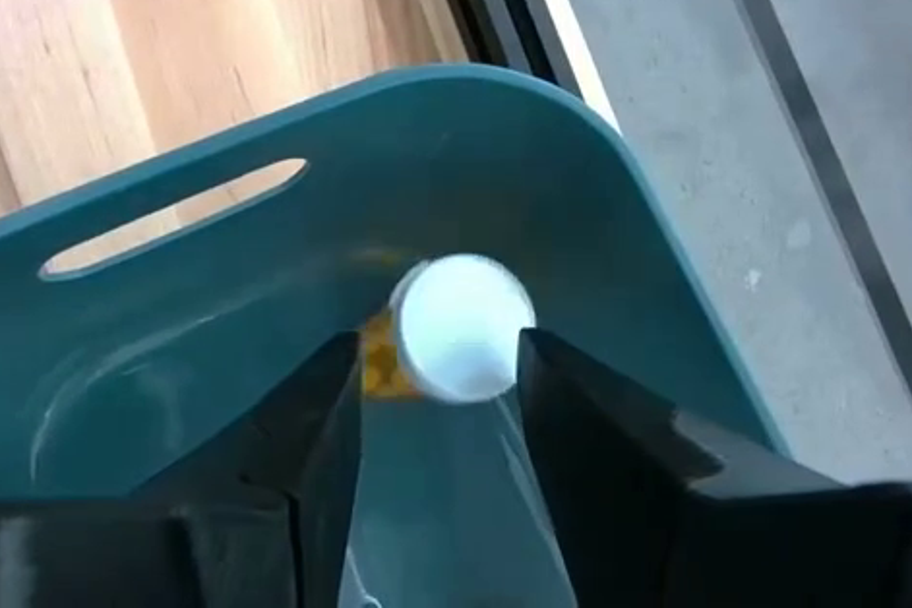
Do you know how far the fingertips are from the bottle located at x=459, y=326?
Measured from the fingertips, the bottle located at x=459, y=326 is 0.6 centimeters away.
